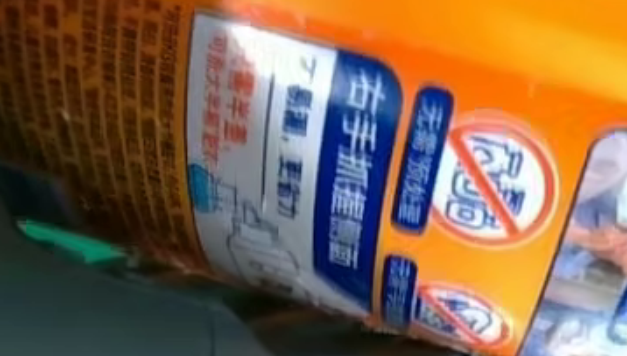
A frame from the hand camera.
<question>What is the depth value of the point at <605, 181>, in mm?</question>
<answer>90 millimetres</answer>
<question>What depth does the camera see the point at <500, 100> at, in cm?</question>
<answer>9.1 centimetres</answer>
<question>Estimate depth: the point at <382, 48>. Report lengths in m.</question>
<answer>0.095 metres</answer>
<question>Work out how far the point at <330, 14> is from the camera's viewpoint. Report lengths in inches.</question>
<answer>3.8 inches</answer>
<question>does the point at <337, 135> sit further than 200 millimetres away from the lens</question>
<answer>nope</answer>
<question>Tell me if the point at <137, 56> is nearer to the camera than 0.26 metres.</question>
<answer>yep</answer>
